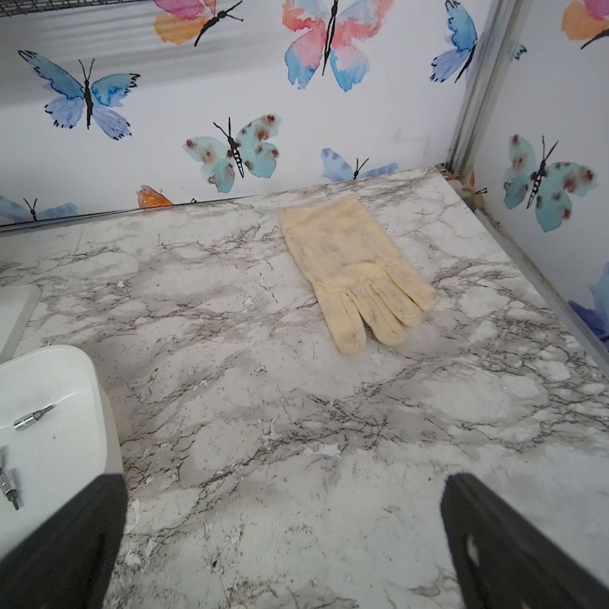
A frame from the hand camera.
How far in front of the end effector tip, along its axis, is the cream glove? Reply in plain English.

32.1 centimetres along the approach axis.

Q: lateral offset of the cream glove from the end effector's fingertips. Reply in plain English.

Should be 10.7 centimetres right.

